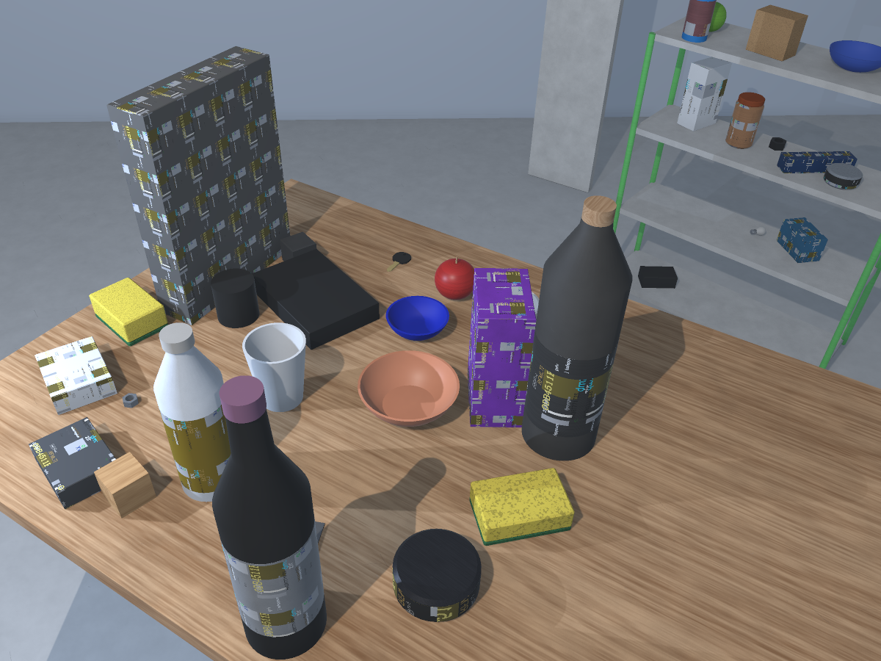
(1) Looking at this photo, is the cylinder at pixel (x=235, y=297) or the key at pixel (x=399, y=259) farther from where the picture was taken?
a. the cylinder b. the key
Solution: b. the key
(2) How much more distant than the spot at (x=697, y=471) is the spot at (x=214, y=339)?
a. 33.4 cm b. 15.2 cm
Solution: b. 15.2 cm
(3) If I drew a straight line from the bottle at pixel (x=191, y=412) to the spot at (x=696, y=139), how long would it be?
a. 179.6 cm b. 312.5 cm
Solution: a. 179.6 cm
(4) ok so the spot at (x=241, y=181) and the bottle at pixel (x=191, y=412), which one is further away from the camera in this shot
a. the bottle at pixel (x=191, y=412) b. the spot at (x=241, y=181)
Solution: b. the spot at (x=241, y=181)
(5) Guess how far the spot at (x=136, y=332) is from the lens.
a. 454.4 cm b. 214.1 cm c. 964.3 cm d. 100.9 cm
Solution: d. 100.9 cm
